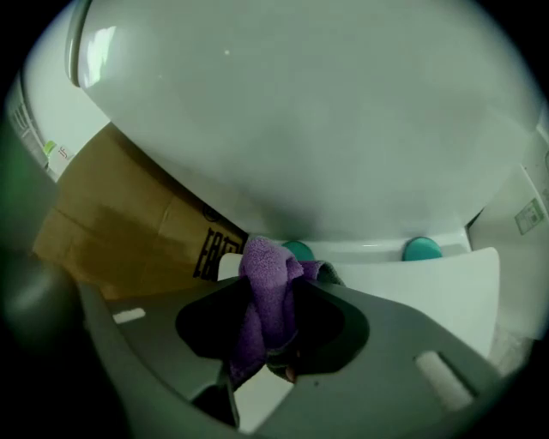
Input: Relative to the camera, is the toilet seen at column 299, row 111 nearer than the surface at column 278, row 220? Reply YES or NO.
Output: YES
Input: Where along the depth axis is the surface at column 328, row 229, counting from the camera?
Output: 0.142 meters
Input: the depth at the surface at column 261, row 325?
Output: 0.063 meters
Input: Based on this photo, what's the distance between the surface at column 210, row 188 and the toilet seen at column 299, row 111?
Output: 0.102 meters
